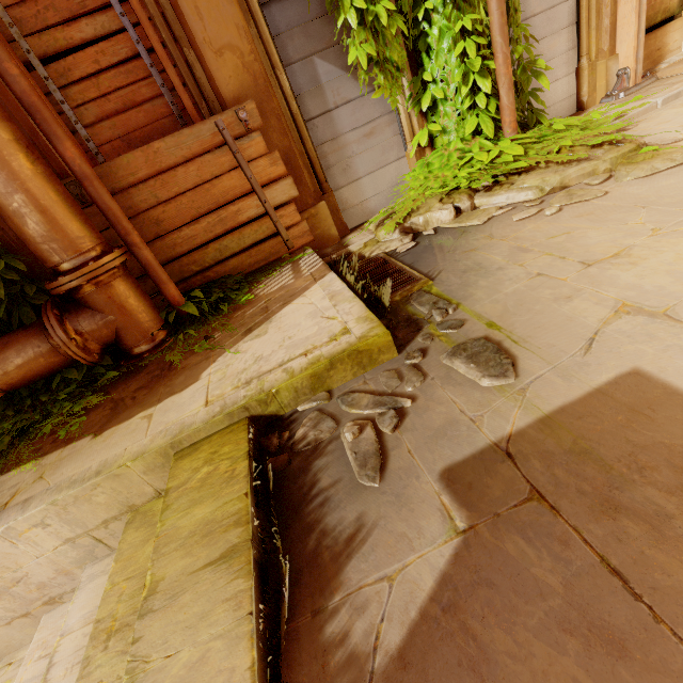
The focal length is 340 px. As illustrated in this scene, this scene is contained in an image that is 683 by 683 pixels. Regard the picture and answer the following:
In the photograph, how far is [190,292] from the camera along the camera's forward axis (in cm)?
396

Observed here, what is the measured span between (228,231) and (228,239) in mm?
423

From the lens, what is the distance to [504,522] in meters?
1.18

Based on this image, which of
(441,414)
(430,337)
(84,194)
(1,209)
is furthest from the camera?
(84,194)

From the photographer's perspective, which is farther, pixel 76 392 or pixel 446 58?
pixel 446 58

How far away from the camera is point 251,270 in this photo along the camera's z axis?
13.9 feet

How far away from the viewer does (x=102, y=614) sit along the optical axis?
5.35 feet

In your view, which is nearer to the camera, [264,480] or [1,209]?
[264,480]

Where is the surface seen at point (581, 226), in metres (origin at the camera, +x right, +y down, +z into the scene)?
(1.80, -0.86, 2.57)

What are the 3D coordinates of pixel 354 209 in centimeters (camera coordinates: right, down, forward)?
(18, -181, 469)

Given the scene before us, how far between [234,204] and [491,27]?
3280mm

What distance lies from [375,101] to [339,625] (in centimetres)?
503

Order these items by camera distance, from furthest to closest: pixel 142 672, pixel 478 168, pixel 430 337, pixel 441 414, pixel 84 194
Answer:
1. pixel 478 168
2. pixel 84 194
3. pixel 430 337
4. pixel 441 414
5. pixel 142 672

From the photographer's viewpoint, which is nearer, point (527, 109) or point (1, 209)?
point (1, 209)

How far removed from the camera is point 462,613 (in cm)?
103

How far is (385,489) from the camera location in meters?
1.45

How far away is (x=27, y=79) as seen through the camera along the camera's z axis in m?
2.57

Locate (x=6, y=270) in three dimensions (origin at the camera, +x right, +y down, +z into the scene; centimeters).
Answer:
(-305, -65, 312)

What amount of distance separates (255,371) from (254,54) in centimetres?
335

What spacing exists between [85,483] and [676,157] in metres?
4.84

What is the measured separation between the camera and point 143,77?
338cm

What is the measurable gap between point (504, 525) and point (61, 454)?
279cm

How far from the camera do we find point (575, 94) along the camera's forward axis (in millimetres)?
5145
